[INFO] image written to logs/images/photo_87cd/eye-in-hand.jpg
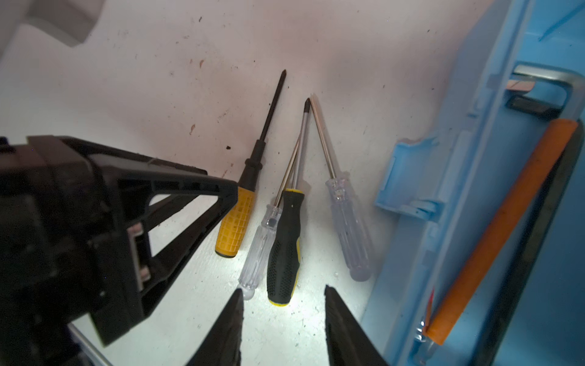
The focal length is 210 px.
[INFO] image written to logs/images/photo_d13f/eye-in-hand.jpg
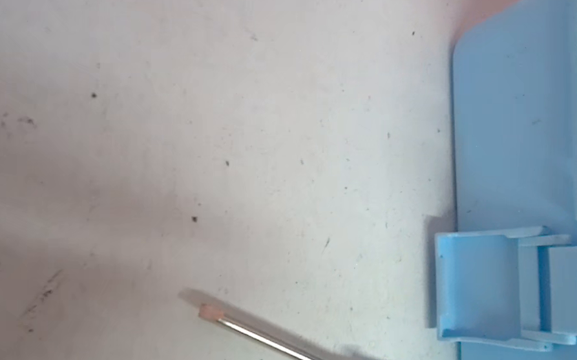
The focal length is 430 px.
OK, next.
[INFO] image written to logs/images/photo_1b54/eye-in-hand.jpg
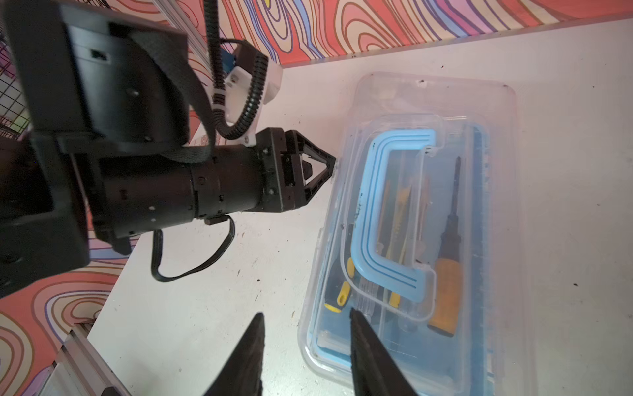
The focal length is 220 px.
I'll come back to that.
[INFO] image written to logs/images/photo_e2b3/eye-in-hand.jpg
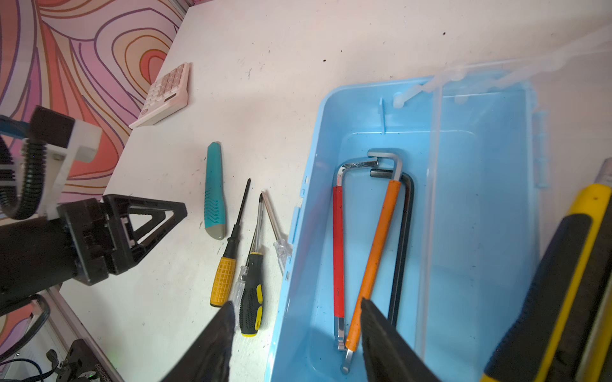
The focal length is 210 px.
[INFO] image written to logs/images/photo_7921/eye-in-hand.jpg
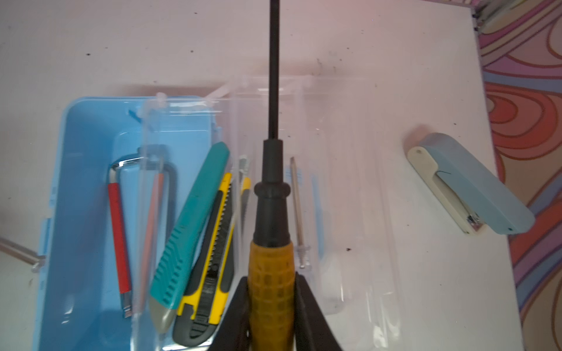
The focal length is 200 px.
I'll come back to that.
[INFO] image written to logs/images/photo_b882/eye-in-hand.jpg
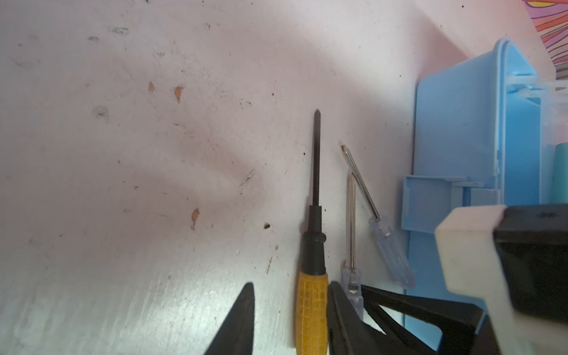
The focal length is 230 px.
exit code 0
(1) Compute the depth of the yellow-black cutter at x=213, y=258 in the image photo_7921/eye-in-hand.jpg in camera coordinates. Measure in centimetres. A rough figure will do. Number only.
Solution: 18
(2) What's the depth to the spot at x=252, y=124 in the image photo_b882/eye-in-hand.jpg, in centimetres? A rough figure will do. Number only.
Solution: 14
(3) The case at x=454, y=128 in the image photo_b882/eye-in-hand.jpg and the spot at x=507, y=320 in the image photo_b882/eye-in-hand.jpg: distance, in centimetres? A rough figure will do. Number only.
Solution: 16
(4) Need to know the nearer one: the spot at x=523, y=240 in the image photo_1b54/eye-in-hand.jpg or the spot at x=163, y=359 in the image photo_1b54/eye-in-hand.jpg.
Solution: spot at x=523, y=240 in the image photo_1b54/eye-in-hand.jpg
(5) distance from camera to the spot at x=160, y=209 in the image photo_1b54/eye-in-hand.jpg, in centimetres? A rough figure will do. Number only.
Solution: 15
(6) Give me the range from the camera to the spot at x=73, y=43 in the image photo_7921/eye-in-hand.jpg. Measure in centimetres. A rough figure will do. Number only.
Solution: 30
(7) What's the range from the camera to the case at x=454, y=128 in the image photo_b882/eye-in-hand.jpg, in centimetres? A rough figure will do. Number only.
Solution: 19
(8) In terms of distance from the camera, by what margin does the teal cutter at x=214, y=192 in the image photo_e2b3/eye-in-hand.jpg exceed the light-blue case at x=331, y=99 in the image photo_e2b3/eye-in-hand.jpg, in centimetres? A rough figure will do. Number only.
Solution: 11
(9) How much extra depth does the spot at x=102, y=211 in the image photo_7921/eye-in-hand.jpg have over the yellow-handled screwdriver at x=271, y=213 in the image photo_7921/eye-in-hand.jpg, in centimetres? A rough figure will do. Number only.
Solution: 17
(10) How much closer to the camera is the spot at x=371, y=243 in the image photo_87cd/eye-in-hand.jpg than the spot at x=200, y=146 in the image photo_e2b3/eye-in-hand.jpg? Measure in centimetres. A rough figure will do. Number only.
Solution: 23
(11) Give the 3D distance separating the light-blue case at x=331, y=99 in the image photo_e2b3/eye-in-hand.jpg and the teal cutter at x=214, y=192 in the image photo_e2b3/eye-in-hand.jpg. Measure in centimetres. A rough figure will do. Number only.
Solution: 21
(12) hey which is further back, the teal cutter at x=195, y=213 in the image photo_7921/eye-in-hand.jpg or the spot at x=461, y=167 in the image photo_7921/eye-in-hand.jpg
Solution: spot at x=461, y=167 in the image photo_7921/eye-in-hand.jpg
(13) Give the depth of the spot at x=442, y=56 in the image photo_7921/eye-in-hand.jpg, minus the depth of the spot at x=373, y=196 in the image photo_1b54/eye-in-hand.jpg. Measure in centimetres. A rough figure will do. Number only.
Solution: 14
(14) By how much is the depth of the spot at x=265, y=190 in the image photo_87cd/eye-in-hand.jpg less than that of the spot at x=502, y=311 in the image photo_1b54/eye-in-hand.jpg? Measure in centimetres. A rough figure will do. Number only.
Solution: 5
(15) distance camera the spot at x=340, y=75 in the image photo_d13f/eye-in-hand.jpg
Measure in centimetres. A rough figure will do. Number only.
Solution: 19
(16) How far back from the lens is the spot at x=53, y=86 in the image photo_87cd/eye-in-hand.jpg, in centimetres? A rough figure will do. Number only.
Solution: 25
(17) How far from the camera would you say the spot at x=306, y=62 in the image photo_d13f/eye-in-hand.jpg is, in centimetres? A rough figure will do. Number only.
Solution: 18
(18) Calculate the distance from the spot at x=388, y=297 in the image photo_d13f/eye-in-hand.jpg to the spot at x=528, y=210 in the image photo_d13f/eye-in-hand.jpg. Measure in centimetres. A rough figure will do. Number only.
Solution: 7
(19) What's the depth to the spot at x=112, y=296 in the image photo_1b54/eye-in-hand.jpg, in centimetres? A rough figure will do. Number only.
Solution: 50
